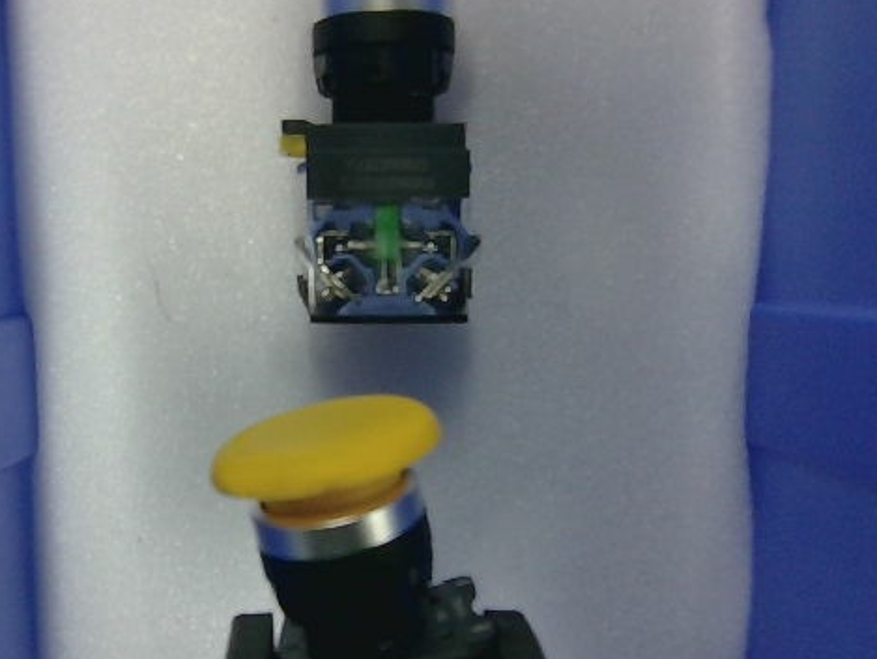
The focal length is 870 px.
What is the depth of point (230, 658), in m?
0.139
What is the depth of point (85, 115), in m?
0.200
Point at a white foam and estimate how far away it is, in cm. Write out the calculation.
Location: (586, 478)
Endpoints: (38, 333), (745, 333)
Size in the image = 745 - 38 = 707 px
Physical size ≈ 16.6 cm
Distance from the camera = focal length × physical size / size in the image = 870 × 16.6 / 707 = 20.4 cm
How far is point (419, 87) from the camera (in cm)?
17.1
